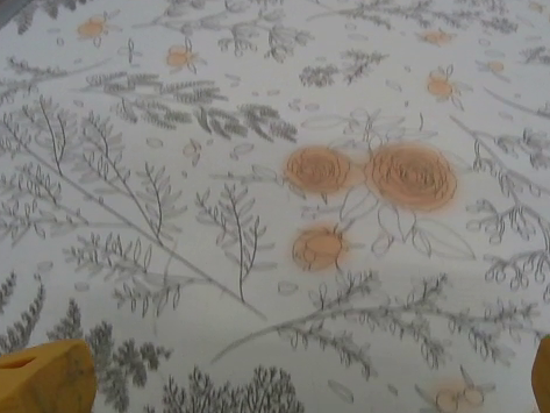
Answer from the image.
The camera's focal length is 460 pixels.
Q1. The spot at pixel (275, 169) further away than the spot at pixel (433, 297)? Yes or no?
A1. yes

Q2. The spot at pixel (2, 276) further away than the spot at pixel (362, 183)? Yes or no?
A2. no

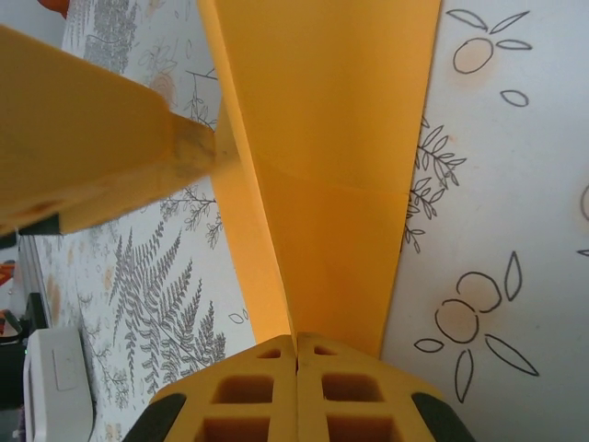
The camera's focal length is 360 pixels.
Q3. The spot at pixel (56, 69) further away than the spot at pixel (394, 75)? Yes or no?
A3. no

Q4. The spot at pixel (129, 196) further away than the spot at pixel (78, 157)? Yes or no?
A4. yes

